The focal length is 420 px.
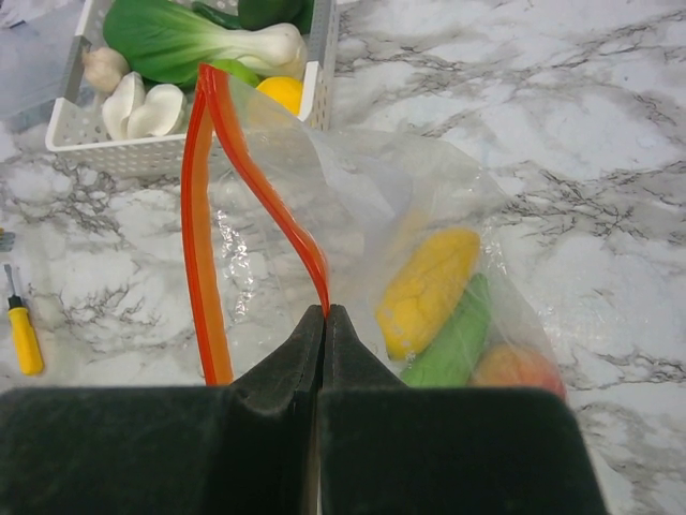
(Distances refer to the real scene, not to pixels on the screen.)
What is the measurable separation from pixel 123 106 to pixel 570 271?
0.465 m

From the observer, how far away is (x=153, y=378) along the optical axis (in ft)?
1.375

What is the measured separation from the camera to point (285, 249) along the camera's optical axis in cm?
41.7

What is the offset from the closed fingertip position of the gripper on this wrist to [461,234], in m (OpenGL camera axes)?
(0.098, 0.040, -0.187)

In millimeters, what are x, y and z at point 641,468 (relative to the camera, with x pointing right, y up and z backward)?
(209, -147, -294)

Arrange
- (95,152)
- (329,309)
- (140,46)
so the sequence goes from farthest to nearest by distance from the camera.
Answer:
1. (140,46)
2. (95,152)
3. (329,309)

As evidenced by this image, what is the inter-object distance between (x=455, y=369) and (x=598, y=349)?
0.123 meters

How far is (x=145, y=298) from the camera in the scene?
1.466ft

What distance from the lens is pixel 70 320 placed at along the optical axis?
468mm

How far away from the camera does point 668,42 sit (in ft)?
1.206

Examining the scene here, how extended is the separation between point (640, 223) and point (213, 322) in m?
0.338

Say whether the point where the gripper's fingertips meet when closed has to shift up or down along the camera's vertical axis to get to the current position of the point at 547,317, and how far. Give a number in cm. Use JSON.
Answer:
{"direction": "down", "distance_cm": 2.6}

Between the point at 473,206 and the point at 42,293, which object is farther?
the point at 42,293

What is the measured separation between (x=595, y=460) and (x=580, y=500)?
0.345 meters

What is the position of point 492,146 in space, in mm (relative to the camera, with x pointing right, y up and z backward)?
(135, 105, -387)

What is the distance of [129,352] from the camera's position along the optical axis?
17.12 inches

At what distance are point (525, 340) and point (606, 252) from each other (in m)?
0.098

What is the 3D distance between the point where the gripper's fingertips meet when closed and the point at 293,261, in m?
0.267

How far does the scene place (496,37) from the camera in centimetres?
41.5

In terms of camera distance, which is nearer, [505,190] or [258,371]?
[258,371]

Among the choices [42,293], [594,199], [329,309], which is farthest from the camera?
[42,293]

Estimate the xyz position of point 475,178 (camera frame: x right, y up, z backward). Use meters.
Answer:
(0.117, 0.074, -0.381)

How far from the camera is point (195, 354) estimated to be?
1.355 ft

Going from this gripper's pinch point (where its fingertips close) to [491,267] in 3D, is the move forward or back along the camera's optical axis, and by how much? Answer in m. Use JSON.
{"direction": "forward", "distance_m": 0.201}

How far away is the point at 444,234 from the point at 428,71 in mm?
193

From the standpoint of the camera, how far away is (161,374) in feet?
1.371

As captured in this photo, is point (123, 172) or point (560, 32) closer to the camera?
point (560, 32)
